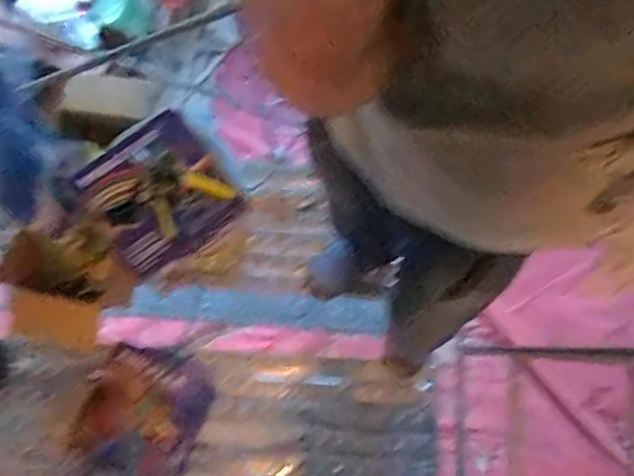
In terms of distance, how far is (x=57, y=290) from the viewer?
1.328 m

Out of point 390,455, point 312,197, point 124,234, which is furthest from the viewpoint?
point 312,197

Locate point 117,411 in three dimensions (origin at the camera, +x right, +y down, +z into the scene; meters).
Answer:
(-0.523, 0.454, 1.357)

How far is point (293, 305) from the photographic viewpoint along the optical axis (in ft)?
4.816

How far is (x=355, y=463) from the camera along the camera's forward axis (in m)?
1.343

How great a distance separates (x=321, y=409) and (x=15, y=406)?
826mm

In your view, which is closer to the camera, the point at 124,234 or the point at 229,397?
the point at 124,234

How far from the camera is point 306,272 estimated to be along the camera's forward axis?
1.489 m

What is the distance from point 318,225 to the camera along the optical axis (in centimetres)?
151.4

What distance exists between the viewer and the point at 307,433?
4.514 ft

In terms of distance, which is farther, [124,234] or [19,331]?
[19,331]

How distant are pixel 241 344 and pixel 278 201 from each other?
419 millimetres

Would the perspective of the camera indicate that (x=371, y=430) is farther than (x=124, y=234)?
Yes

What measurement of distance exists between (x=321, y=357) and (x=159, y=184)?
674 millimetres

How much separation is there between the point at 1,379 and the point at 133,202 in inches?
30.51

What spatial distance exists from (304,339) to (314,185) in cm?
44.5

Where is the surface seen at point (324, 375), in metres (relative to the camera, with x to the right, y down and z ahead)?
(0.020, 0.375, 1.420)

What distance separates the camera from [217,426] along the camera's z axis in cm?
139.3

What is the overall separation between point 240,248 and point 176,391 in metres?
0.423

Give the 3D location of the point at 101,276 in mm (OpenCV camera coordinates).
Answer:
(-577, 103, 1390)

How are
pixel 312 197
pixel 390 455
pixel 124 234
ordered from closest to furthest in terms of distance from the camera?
pixel 124 234
pixel 390 455
pixel 312 197

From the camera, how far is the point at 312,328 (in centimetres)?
144.3

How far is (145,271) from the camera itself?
1017 millimetres
